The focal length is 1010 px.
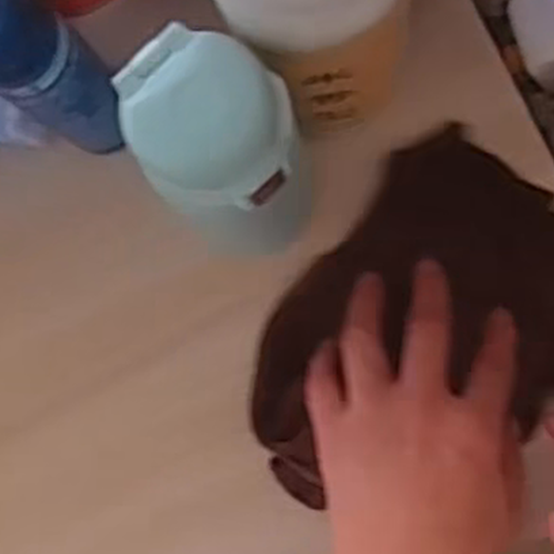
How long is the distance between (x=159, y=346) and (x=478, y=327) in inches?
6.42

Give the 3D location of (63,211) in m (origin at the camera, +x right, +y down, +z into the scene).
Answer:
(-0.114, -0.035, 0.535)

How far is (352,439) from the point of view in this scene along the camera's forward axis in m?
0.437

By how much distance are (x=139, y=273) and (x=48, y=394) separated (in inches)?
3.32

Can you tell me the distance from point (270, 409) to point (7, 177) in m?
0.187

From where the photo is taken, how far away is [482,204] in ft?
1.668

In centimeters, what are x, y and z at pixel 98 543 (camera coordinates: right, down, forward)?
(-9.5, 14.1, 52.8)

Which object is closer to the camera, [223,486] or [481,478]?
[481,478]

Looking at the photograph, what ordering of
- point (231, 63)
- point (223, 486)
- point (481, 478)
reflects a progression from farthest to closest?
point (223, 486)
point (481, 478)
point (231, 63)

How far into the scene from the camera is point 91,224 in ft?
1.752

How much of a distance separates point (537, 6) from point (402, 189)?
0.114 meters

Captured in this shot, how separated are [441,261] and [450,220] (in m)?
0.022

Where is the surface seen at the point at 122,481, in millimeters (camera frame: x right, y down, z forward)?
(-82, 108, 531)

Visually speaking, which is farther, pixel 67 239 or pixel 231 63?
pixel 67 239

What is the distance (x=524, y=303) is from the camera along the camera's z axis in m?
0.494

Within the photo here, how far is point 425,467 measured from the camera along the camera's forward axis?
0.415 metres

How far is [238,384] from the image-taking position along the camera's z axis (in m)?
0.515

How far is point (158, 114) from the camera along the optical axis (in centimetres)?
34.7

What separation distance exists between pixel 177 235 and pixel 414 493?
0.192 m

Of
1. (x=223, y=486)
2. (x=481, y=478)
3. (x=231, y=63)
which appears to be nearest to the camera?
(x=231, y=63)

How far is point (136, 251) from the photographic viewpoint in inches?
20.92

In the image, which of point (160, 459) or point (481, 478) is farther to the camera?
point (160, 459)

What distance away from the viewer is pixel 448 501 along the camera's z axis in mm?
409
